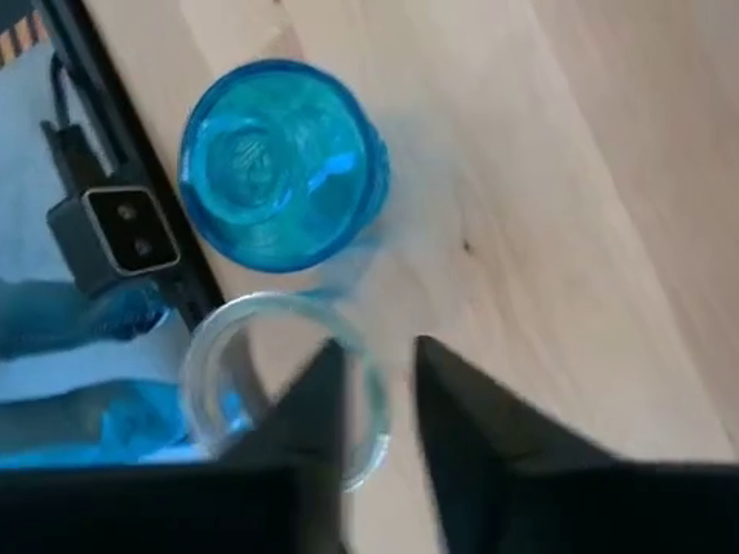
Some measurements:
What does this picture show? A wrist-camera view looks down at a light wooden surface with a blue translucent round object, a clear round-rimmed object near dark gripper jaws, and a small black device by a dark bar on the left.
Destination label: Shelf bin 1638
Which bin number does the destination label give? Bin 1638
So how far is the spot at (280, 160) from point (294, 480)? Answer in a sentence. I'd say 0.131 meters.
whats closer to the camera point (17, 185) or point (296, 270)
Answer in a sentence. Point (296, 270) is nearer.
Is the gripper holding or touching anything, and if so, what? The dark jaws are next to a clear, round-rimmed object, but it isn't clear whether they are touching it.
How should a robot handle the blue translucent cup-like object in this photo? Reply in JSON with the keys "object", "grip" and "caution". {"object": "blue translucent cup-like object", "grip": "close gently around the sides or rim", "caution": "use light force, since it could tip over or be breakable"}
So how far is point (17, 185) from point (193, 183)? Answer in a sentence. My estimate is 1.377 meters.
